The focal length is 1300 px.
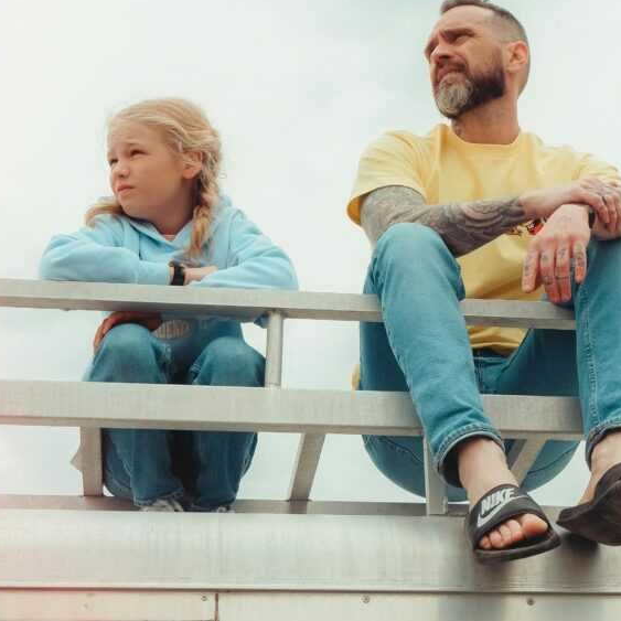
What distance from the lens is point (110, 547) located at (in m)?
2.34

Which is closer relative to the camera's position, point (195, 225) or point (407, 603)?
point (407, 603)

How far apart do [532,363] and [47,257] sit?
1.17m

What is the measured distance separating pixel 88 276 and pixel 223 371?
1.30ft

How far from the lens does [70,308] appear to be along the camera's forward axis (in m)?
2.79

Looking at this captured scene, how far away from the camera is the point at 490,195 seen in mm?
3563

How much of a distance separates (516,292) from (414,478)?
0.54 meters

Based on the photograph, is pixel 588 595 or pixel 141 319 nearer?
pixel 588 595

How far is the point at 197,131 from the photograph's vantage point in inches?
140

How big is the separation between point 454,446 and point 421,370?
0.59 ft

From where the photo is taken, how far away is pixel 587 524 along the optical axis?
7.81 ft

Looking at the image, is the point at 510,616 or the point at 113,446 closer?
the point at 510,616

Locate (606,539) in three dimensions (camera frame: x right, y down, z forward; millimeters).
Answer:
(546, 424, 2398)

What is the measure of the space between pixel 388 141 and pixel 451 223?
0.53 metres

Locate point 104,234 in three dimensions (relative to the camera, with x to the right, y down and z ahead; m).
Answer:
(-0.53, -0.20, 3.36)

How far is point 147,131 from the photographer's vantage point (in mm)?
3504

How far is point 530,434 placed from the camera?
2734 millimetres

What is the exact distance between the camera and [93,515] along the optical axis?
2397 millimetres

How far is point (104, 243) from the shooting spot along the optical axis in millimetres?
3314

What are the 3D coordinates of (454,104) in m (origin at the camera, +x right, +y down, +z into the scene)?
(0.42, -0.60, 3.75)

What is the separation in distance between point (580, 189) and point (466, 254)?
14.9 inches
